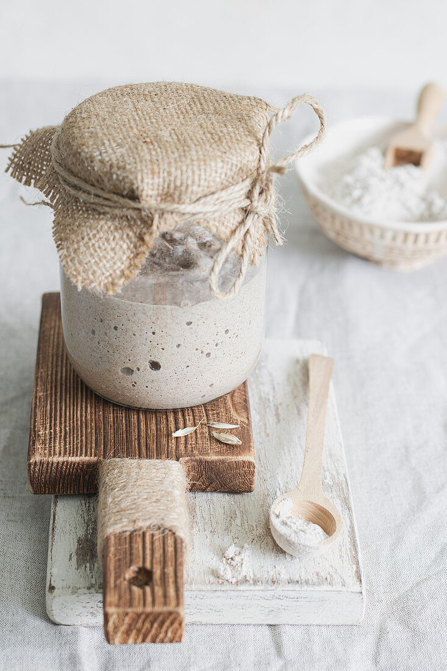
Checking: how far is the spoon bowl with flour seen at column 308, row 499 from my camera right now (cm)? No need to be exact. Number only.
52

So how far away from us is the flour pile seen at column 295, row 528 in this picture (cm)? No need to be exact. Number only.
50

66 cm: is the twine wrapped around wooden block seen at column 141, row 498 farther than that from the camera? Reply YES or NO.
NO

